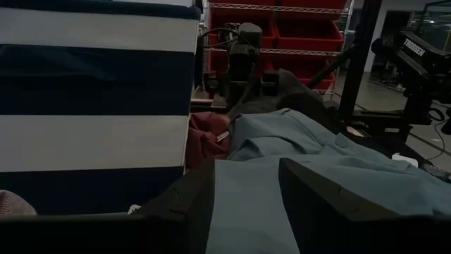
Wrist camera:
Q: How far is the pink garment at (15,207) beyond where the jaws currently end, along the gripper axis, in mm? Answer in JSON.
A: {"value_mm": 34}
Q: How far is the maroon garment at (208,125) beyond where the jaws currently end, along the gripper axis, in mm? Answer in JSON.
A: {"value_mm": 392}
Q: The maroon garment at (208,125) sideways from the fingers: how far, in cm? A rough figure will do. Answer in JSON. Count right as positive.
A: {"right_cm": -5}
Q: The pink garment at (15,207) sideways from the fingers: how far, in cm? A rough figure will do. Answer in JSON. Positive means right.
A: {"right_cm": -16}
